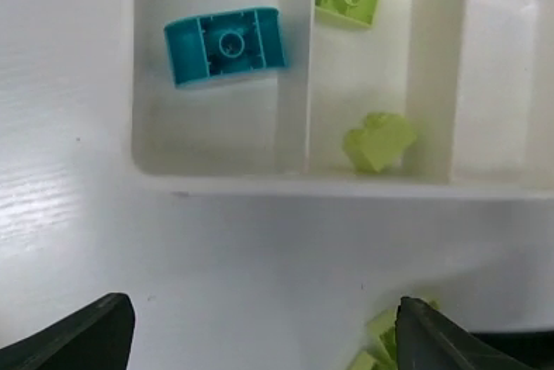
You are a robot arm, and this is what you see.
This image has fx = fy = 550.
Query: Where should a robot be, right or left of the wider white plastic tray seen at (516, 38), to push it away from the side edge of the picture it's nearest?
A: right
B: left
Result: A
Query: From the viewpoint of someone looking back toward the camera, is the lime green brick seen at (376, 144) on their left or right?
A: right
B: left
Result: B
